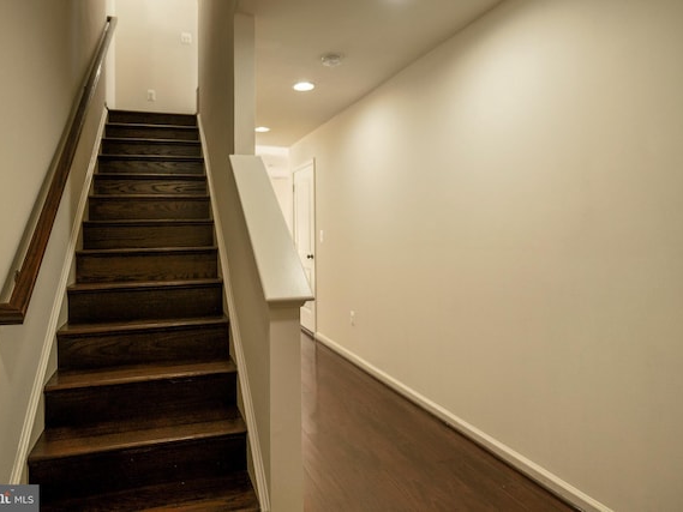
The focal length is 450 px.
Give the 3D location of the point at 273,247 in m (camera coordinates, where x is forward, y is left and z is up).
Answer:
(1.69, 0.26, 0.03)

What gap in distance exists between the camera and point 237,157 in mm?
2111

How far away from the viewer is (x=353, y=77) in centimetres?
341

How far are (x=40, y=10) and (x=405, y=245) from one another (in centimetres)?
247

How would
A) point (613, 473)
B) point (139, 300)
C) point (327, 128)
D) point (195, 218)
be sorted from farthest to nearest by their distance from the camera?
1. point (327, 128)
2. point (195, 218)
3. point (139, 300)
4. point (613, 473)

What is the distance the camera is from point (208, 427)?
1895 mm

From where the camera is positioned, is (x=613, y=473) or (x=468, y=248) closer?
(x=613, y=473)

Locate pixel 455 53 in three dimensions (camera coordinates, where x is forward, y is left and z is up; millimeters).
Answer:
(2725, -686, 1220)

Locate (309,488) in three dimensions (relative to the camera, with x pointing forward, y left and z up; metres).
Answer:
(2.14, 0.15, -1.10)

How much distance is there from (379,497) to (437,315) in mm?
1252

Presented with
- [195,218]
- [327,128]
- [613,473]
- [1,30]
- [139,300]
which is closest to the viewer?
[1,30]

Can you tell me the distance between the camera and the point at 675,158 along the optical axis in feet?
5.20

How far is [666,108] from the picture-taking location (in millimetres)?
1609

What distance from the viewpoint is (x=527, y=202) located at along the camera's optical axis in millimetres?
2234

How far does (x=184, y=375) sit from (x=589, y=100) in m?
2.11

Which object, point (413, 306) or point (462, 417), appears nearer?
point (462, 417)

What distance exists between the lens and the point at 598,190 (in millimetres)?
1866

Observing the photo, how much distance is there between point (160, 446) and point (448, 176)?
2151 mm

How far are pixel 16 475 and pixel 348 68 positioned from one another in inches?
115

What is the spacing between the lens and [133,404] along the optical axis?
1.98 m

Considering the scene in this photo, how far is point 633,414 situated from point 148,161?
342 cm

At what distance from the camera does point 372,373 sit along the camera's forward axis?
3.88 m

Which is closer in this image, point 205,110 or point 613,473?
point 613,473
